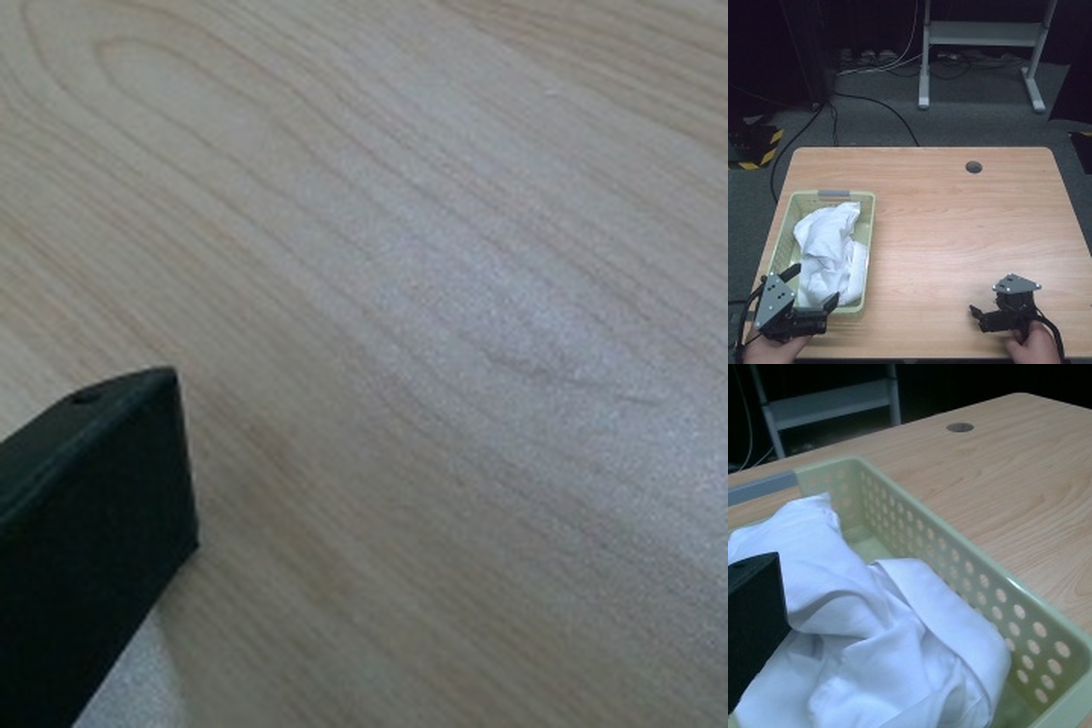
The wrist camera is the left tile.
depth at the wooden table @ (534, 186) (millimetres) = 118
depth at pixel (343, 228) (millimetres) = 120
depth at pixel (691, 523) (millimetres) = 93
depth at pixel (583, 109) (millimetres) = 124
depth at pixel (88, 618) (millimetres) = 69
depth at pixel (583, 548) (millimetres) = 94
